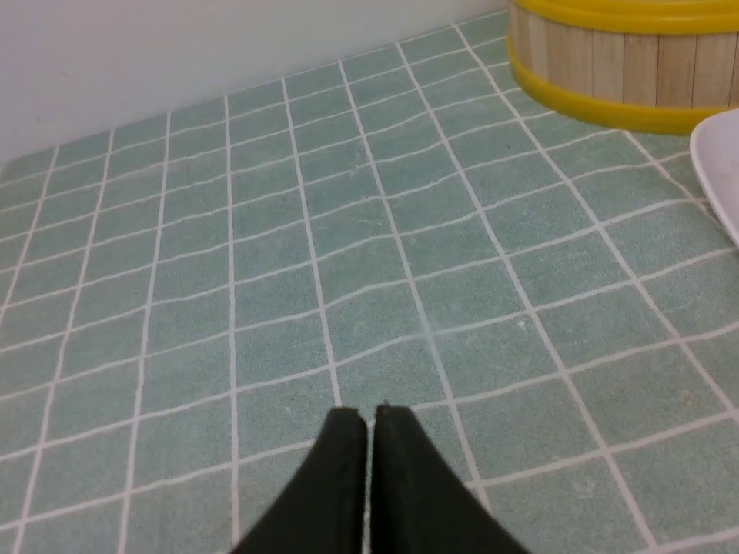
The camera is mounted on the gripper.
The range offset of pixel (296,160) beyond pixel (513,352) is 0.161 m.
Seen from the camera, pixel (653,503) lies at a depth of 0.240 m.
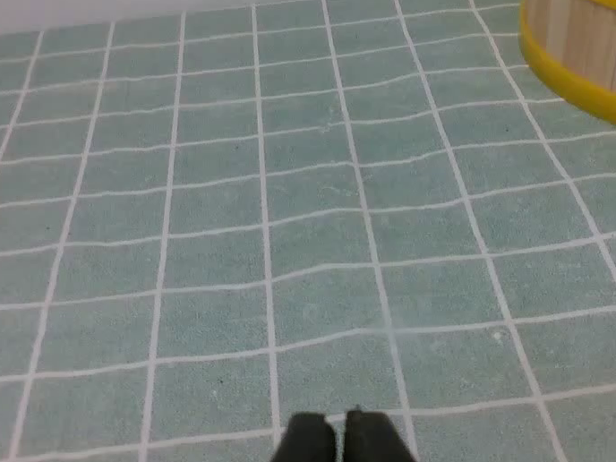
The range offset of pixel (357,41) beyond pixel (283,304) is 0.173 m.
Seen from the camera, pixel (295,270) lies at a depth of 0.350 m.
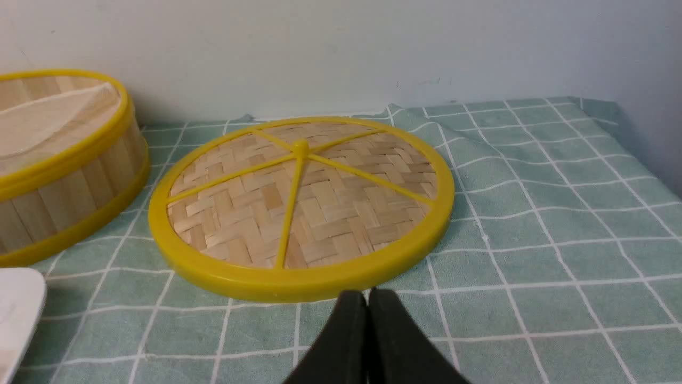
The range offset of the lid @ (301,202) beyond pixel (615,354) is 0.092 m.
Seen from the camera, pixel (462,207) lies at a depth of 0.398 m.
